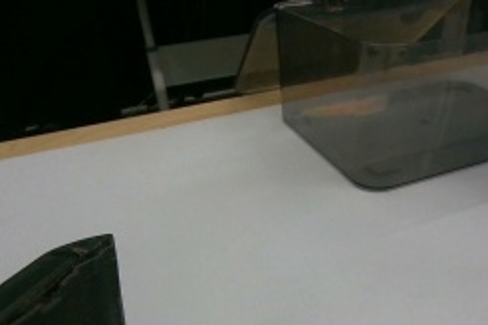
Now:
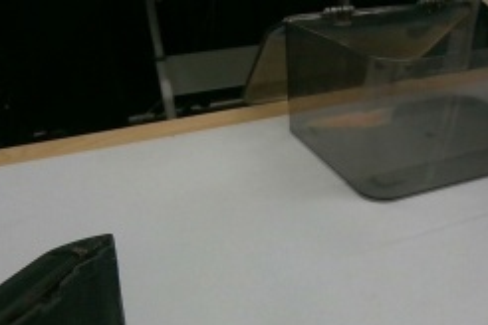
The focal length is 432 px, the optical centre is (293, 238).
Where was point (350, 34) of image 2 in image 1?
[342, 20]
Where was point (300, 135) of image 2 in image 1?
[293, 125]
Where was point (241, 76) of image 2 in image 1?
[232, 65]
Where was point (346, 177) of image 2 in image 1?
[341, 167]
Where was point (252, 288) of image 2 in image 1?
[248, 282]
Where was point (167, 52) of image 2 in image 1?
[158, 42]
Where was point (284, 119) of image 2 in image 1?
[277, 109]
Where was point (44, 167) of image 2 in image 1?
[33, 163]
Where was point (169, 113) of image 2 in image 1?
[162, 105]
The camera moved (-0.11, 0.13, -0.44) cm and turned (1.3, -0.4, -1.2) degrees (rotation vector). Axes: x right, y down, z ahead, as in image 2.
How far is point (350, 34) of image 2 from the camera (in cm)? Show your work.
Match in image 1: (342, 20)
Lens distortion: small
Without the rotation = (342, 20) rotated by (-1.3, 0.4, 1.2) degrees = (349, 33)
Parallax in x = 349 - 350 = -1 px, too small to triangulate
Depth ≈ 40.7 cm
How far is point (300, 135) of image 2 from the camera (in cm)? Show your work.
Match in image 1: (293, 125)
Lens distortion: small
Without the rotation = (293, 125) rotated by (-1.3, 0.4, 1.2) degrees = (298, 135)
Parallax in x = 298 - 300 = -2 px, too small to triangulate
Depth ≈ 39.4 cm
